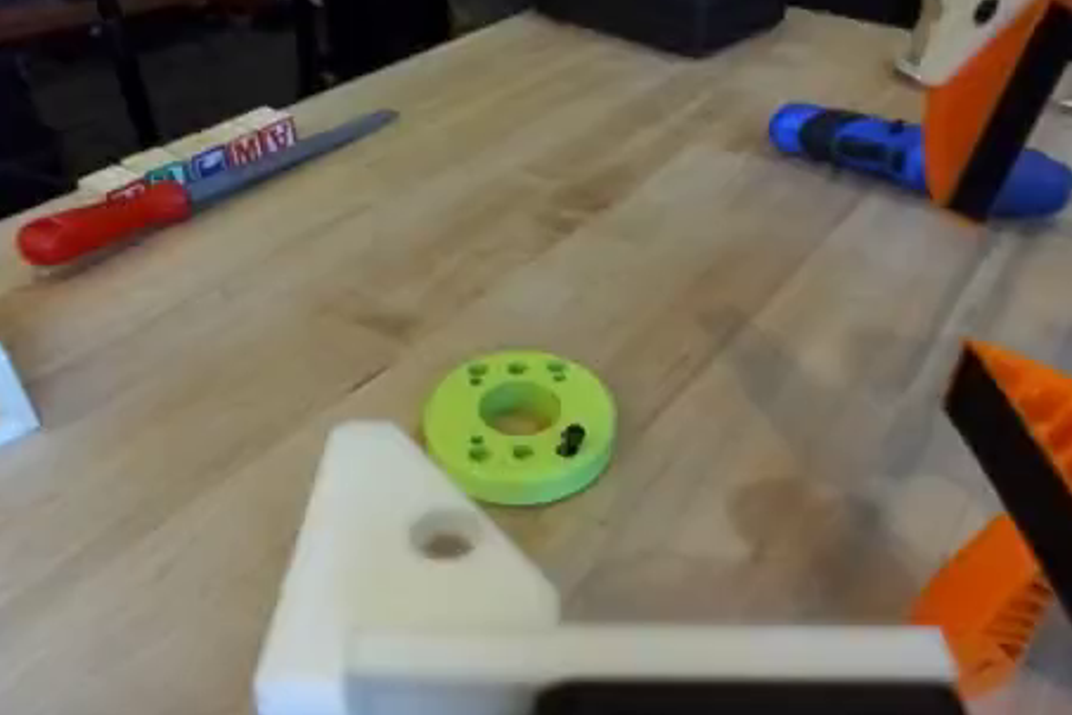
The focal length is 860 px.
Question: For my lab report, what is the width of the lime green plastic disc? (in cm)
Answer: roughly 8.5 cm

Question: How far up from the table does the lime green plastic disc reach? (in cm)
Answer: It stands 2.5 cm high.

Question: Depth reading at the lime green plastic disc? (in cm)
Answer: I'd say 41.1 cm.

